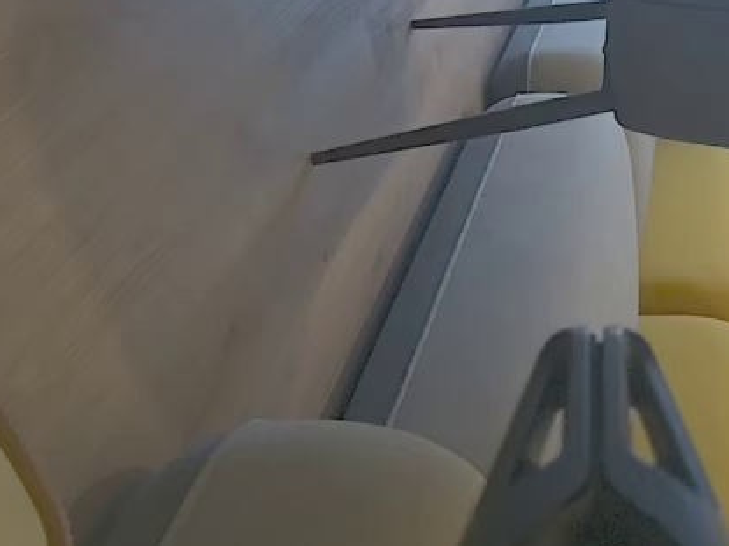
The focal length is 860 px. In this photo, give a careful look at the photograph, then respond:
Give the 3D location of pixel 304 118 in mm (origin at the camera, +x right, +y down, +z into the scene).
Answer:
(-72, -196, 1144)

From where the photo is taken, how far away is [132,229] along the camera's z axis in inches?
32.75

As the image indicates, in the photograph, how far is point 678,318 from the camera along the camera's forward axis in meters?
2.028

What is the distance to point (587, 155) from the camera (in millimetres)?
1529

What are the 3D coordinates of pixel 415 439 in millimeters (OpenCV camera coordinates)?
(41, 137, 727)

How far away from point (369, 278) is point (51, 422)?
0.629 metres

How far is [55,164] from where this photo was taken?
0.747m

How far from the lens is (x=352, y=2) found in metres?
1.274

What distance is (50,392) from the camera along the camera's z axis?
737mm

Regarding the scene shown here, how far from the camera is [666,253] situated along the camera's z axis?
215.0 cm

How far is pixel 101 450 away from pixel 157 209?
0.718ft

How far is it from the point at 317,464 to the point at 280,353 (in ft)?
1.228

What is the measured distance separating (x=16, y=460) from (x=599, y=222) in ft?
3.467

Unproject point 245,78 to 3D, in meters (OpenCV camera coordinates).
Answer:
(-0.126, -0.215, 1.008)

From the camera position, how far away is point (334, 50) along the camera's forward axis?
1228mm

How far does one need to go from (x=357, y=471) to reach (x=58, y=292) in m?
0.268

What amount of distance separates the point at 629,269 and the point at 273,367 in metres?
0.829

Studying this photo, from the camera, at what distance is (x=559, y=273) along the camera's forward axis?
1.252 meters
